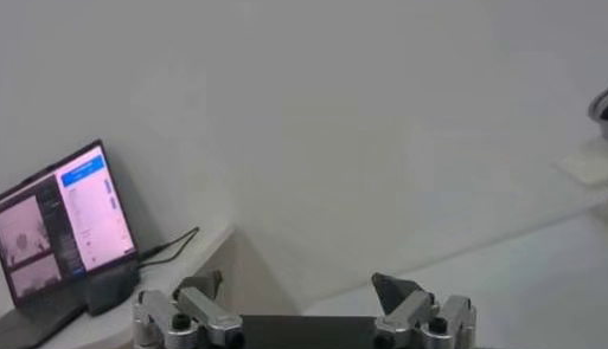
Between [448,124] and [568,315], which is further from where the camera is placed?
[448,124]

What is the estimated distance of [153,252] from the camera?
739 mm

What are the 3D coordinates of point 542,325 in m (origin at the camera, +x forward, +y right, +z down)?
(0.446, 0.268, 0.171)

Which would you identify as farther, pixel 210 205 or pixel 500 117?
pixel 210 205

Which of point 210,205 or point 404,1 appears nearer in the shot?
point 404,1

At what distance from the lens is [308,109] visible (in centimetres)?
66.7

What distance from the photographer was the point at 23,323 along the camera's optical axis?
0.609 meters

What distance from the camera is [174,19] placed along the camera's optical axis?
675 millimetres

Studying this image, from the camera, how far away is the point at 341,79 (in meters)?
0.646

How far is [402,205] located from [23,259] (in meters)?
0.793

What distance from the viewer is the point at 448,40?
60.5cm

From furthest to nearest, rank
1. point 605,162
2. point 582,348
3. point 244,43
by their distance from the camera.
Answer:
point 244,43
point 582,348
point 605,162

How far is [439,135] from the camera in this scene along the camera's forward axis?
0.638 meters

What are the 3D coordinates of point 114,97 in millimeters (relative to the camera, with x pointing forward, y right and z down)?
(728, -363, -147)

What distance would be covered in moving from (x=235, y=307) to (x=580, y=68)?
2.335 ft

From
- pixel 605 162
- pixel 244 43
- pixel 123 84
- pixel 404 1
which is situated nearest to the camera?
pixel 605 162

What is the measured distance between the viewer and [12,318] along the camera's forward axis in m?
0.685

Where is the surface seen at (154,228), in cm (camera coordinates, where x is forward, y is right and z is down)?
(77.5, -30.4, 11.1)

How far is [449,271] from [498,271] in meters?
0.076

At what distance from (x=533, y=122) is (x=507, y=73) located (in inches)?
3.32

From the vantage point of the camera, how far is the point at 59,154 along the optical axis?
0.777 meters

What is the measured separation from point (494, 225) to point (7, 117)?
96.1 centimetres

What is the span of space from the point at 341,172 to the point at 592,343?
399 millimetres
